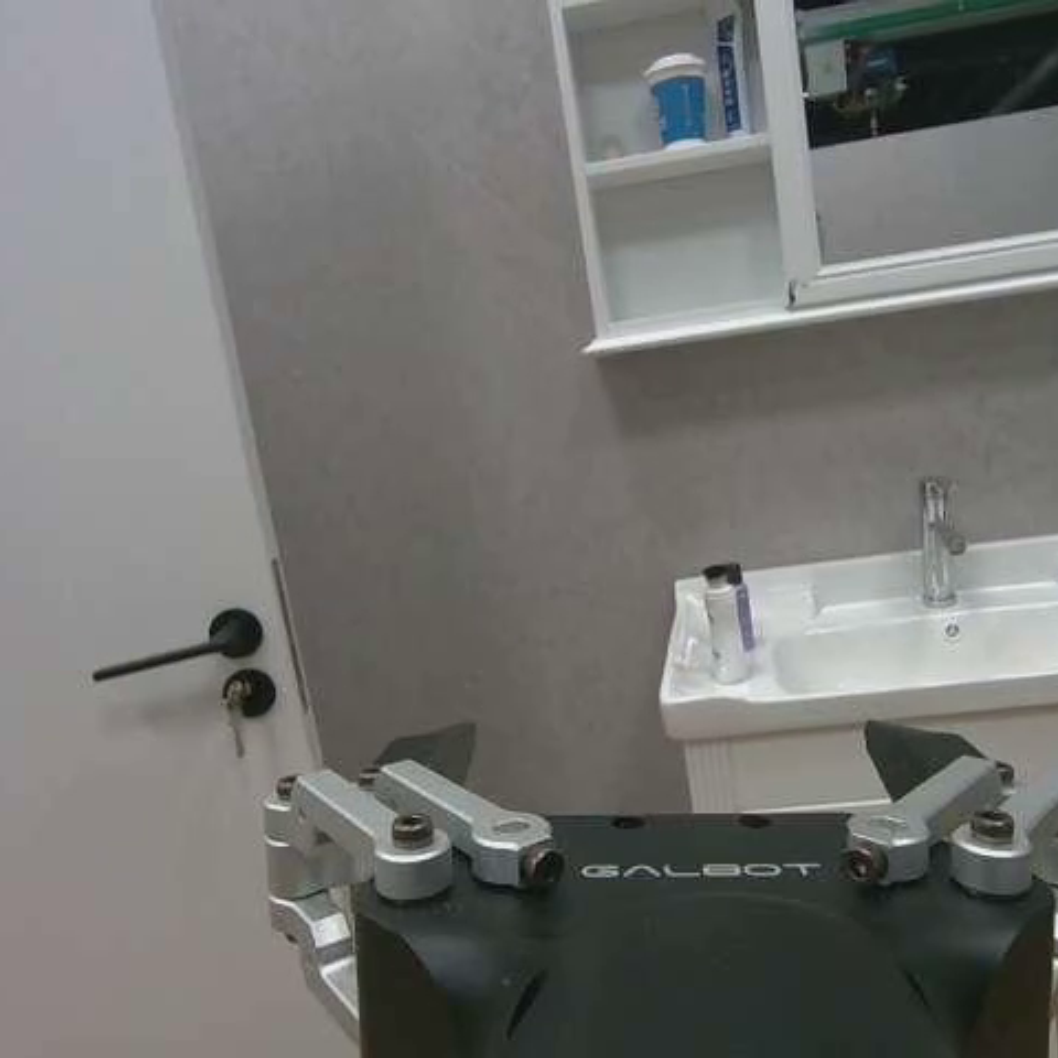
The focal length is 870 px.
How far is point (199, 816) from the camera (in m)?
0.894
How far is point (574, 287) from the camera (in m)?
1.282
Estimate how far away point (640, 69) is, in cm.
120.8
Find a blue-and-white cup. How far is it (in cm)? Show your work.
Position in the image: (679, 100)
Opposite edges: (672, 54), (687, 145)
Span in pixels = √((687 - 672)² + (145 - 54)²) = 92 px
True span ≈ 11.7 cm
Distance from the camera = focal length × true span / span in pixels = 870 × 11.7 / 92 = 110.6 cm
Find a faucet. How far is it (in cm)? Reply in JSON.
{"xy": [933, 543], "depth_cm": 124.0}
